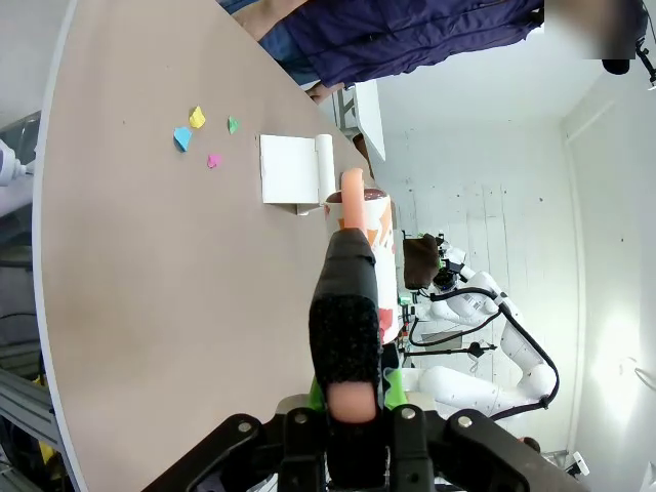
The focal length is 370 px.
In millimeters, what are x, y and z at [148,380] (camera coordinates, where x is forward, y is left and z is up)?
(278, 153, -110)

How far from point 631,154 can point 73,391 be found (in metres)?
3.439

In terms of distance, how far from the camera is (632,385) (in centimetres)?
221.0

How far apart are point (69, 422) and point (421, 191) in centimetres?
415.1

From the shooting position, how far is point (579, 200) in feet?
10.922

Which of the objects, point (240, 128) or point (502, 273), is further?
point (502, 273)

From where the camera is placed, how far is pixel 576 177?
335.3 centimetres

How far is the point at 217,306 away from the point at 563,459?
15.791ft

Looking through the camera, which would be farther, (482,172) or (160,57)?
(482,172)

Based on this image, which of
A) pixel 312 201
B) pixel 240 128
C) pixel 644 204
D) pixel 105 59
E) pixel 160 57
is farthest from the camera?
pixel 644 204

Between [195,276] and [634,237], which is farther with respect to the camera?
[634,237]

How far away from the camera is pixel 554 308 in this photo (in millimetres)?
3550

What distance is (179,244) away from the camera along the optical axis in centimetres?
34.0

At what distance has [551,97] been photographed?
2998 millimetres

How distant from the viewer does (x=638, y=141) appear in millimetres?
2098

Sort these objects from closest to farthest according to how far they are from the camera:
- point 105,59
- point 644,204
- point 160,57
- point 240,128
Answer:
point 105,59 → point 160,57 → point 240,128 → point 644,204

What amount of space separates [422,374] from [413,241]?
423 mm

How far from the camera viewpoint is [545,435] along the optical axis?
11.646ft

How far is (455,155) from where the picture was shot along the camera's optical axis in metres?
3.908

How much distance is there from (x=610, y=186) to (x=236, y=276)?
3528 mm

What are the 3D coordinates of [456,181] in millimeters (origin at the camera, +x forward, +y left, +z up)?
(3923, -1428, 774)

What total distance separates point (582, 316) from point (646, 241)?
4.796 feet

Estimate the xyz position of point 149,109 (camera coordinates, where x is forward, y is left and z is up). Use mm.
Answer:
(300, 165, 132)
